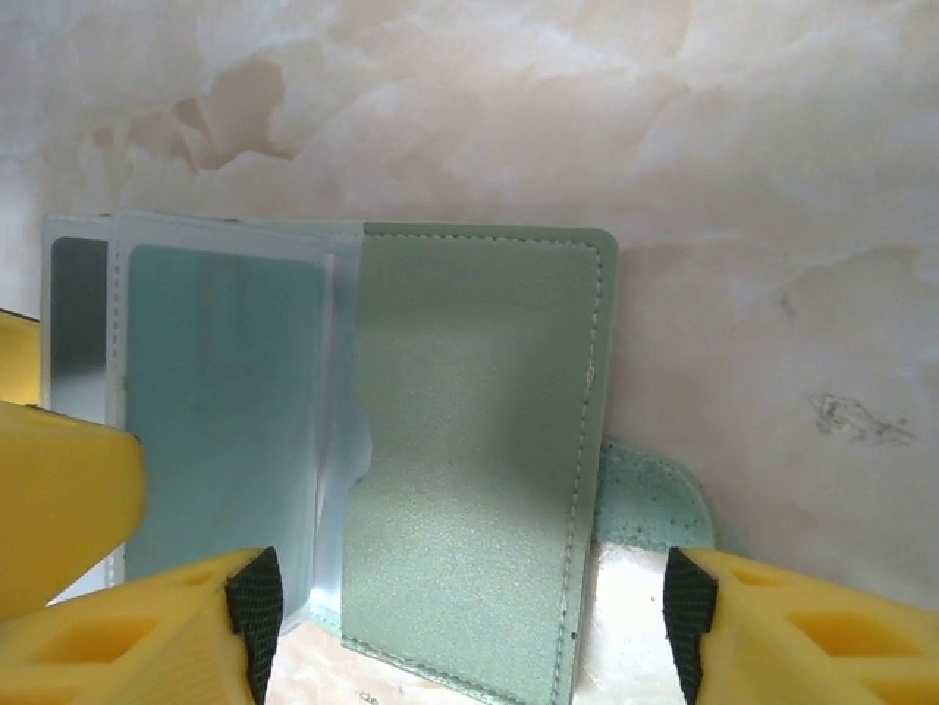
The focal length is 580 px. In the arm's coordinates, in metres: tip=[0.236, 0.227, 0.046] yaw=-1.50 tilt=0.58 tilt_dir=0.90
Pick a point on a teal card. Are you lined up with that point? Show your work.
Teal card: pixel (220, 397)
Going straight down, the gripper lands at: (536, 517)
Gap right in the image ≈ -0.055 m
Gap up in the image ≈ 0.027 m
Image right, in the arm's axes = (cos(yaw), sin(yaw)) = (cos(-1.50), sin(-1.50)) = (0.071, -0.997)
Image up, in the arm's axes = (-sin(yaw), cos(yaw)) = (0.997, 0.071)
Move = gap right * image right + gap up * image up = -0.055 * (0.071, -0.997) + 0.027 * (0.997, 0.071) = (0.023, 0.057) m
Target = tip + move = (0.236, 0.227) + (0.023, 0.057) = (0.259, 0.284) m
Distance to move = sqrt(0.023^2 + 0.057^2) = 0.061 m
Lined up (within 0.02 m)? 0.061 >= 0.02, so no
